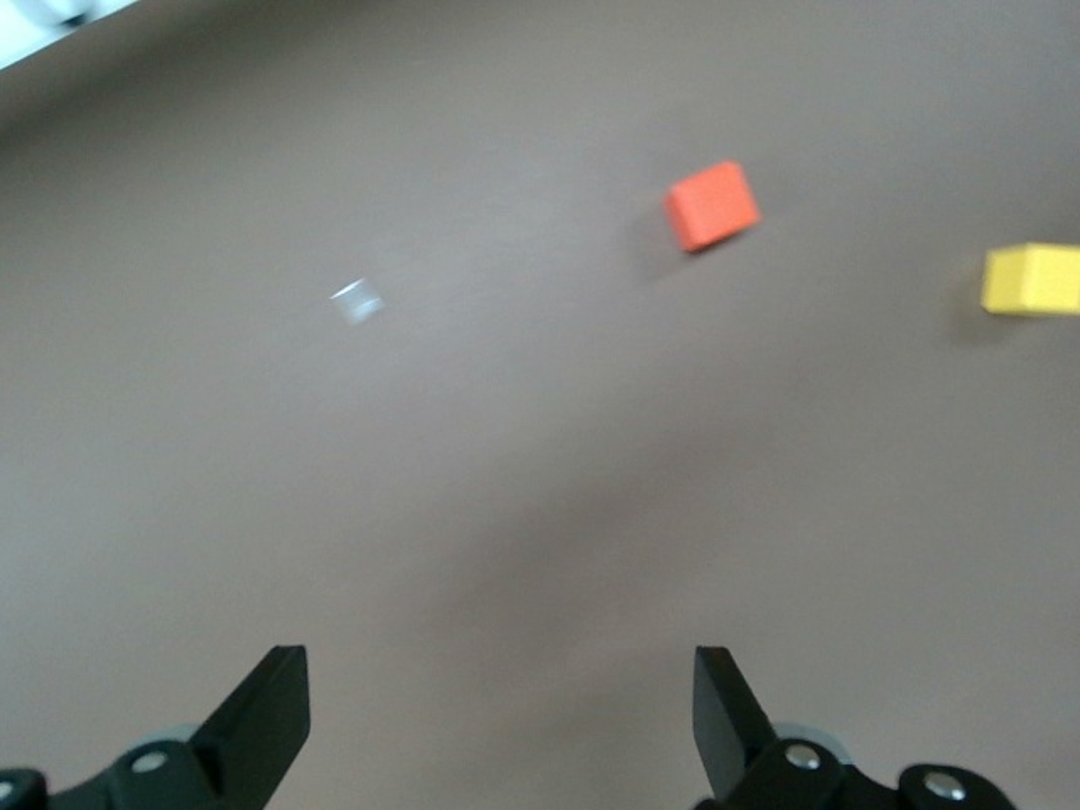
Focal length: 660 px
Measured across, the orange block comes to 2.4 inches.
